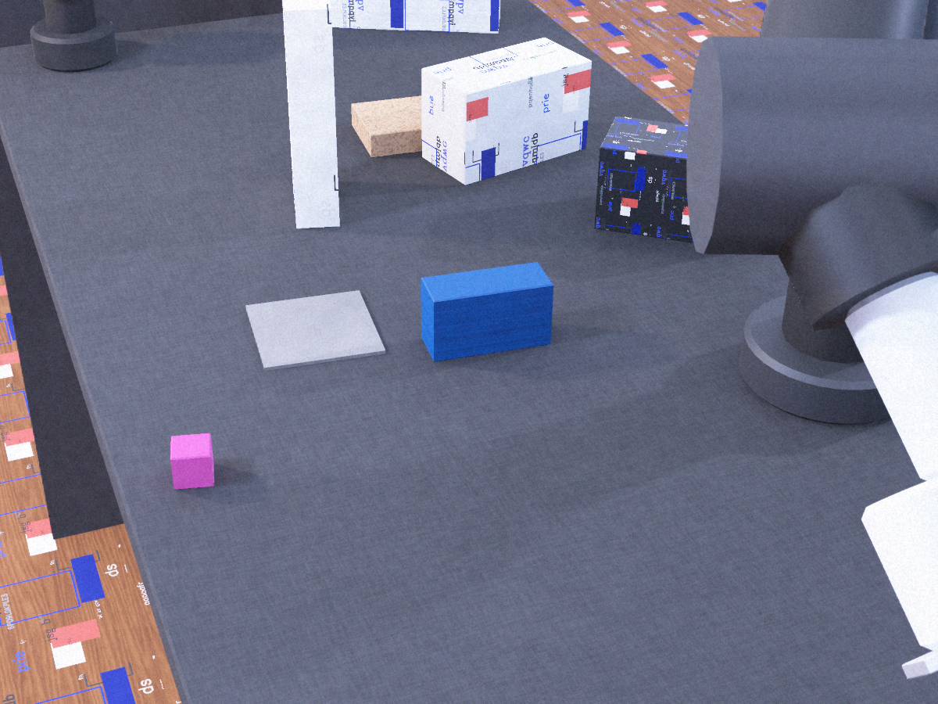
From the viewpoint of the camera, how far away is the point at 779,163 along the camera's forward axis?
582 millimetres

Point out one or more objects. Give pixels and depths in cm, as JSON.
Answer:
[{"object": "tile", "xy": [313, 330], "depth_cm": 105.4}, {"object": "box", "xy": [505, 109], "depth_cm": 124.5}]

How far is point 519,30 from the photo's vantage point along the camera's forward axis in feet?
5.156

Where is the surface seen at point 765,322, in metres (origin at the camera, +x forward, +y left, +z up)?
(1.011, -0.207, 0.020)

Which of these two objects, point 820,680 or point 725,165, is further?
point 820,680

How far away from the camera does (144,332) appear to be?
105.3cm

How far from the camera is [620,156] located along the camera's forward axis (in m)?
1.155

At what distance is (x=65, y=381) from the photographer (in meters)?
1.848

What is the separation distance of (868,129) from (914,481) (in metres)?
0.399

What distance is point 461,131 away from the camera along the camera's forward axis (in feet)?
4.055

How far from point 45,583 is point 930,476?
4.996ft

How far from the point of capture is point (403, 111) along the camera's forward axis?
133.3cm

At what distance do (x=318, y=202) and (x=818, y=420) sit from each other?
445 mm

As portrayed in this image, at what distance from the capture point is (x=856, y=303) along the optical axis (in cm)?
60.0

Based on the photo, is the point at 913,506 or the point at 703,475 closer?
the point at 913,506

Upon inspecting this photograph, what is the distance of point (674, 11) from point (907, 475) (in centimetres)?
296.9

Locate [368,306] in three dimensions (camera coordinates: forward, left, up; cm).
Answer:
(108.8, 7.5, 3.4)

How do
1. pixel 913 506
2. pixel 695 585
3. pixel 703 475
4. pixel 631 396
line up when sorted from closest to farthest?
pixel 913 506 → pixel 695 585 → pixel 703 475 → pixel 631 396
